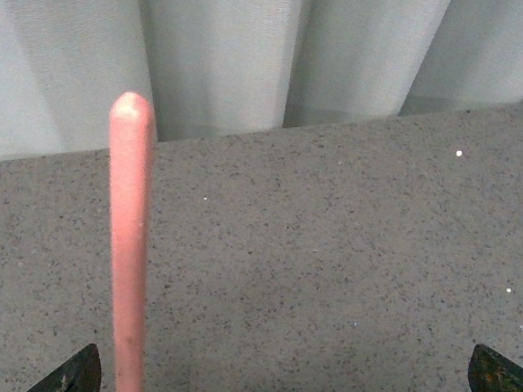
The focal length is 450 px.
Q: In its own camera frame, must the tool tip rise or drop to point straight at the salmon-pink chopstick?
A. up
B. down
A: A
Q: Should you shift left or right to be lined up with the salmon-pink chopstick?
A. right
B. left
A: B
